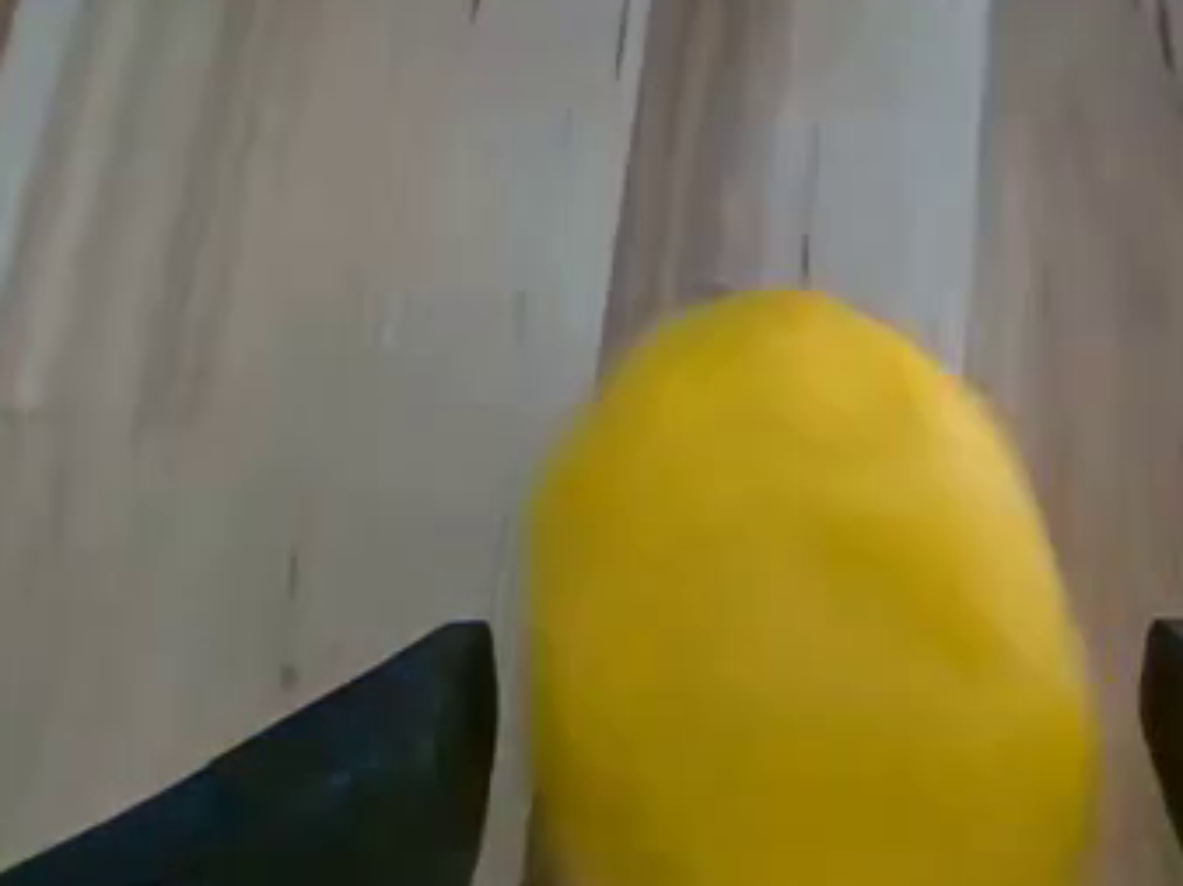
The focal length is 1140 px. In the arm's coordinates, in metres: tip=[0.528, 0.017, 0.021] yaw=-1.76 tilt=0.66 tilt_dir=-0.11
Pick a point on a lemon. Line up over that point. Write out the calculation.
Lemon: pixel (803, 684)
Going straight down, the gripper lands at: (843, 668)
Offset right in the picture ≈ -0.004 m
Offset up in the picture ≈ -0.003 m
Picture right, in the arm's axes = (cos(yaw), sin(yaw)) = (cos(-1.76), sin(-1.76)) = (-0.188, -0.982)
Picture up, in the arm's axes = (-sin(yaw), cos(yaw)) = (0.982, -0.188)
Move = offset right × picture right + offset up × picture up = -0.004 × (-0.188, -0.982) + (-0.003) × (0.982, -0.188) = (-0.002, 0.004) m
Target = tip + move = (0.528, 0.017) + (-0.002, 0.004) = (0.526, 0.021) m
Length of the move = √((-0.002)² + 0.004²) = 0.004 m
Lined up before moving (within 0.02 m)? 0.004 < 0.02, so yes
